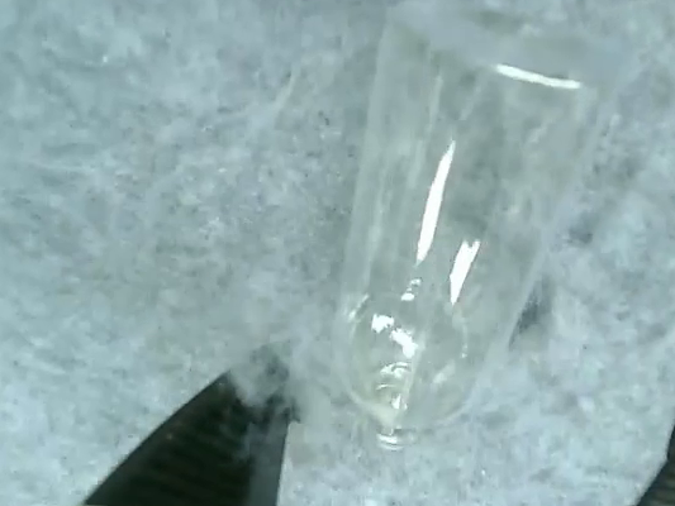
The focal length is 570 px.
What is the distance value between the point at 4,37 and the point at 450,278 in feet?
0.394

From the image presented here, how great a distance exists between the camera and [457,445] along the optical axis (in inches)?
7.52

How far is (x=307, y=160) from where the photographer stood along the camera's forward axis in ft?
0.454

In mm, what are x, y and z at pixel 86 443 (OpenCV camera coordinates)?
(-89, 68, 210)

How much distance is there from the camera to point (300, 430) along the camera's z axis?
19.5 centimetres

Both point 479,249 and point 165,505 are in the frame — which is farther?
point 479,249

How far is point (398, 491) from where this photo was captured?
0.208 metres

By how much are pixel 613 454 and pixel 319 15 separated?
0.537 feet

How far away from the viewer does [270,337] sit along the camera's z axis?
6.77 inches

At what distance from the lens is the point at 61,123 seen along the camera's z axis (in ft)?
0.459

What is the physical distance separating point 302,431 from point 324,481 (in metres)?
0.027

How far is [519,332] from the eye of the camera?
0.527 feet

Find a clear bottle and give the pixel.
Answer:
(452, 229)

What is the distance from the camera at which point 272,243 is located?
15.3 cm

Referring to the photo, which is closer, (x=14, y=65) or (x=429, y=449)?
(x=14, y=65)

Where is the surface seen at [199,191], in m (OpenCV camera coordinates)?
(-0.035, -0.016, 0.146)

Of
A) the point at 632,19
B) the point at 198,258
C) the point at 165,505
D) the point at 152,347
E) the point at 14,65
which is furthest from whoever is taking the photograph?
the point at 152,347

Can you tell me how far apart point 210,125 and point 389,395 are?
9.9 centimetres
